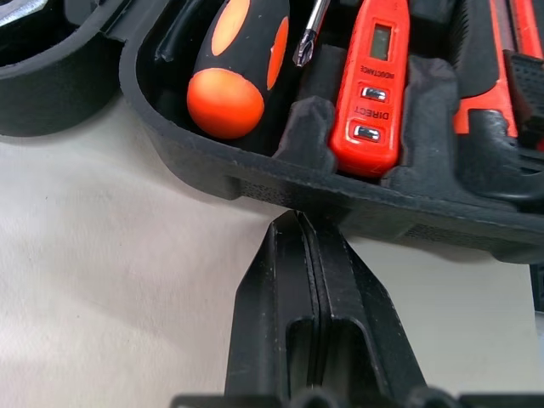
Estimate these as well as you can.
> What's the distance to the spot at pixel (95,47) from the camera position?
9.2 cm
> How much is the distance from the spot at pixel (476,318) to the spot at pixel (333,133)?
6.9 cm
> Judge whether the spot at pixel (476,318) lies more than 19 cm away from the camera. (yes/no)
no
> Compute the depth of the spot at pixel (187,76) in camera coordinates.
9.9 cm
> What's the length of the vector from the spot at pixel (187,76) to the spot at pixel (240,200)?
4.0 cm
> is the camera less than 4 cm away from the spot at pixel (25,247)
(yes/no)
no
> What's the camera's distance to the spot at pixel (218,331)?
8.9 cm
